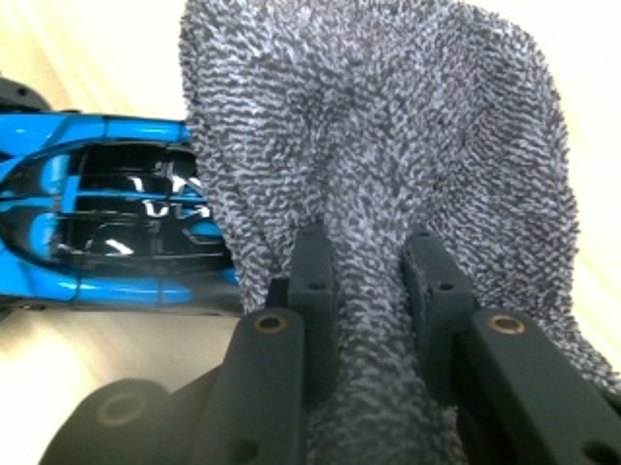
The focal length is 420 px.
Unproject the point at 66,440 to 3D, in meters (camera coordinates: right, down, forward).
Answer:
(-0.029, 0.025, 0.050)

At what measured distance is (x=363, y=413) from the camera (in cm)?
7.5

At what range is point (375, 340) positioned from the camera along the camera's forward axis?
0.265ft

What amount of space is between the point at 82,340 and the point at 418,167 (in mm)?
129

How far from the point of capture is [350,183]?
97 mm

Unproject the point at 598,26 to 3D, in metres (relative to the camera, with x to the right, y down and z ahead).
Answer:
(0.124, -0.089, 0.175)

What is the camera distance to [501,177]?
0.345 feet

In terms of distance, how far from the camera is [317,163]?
10.0cm

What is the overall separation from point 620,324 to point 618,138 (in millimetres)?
74

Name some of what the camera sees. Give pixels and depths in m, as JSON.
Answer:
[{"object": "grey cloth", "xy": [381, 185], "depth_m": 0.097}]

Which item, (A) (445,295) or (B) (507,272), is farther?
(B) (507,272)

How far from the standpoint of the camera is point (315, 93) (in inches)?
3.86

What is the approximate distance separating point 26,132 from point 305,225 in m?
0.11

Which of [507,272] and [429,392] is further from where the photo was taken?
[507,272]

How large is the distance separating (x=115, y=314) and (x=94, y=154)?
0.06 meters

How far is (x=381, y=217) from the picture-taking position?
0.09 m

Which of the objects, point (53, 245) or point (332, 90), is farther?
point (53, 245)

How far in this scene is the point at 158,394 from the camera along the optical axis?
0.189 feet
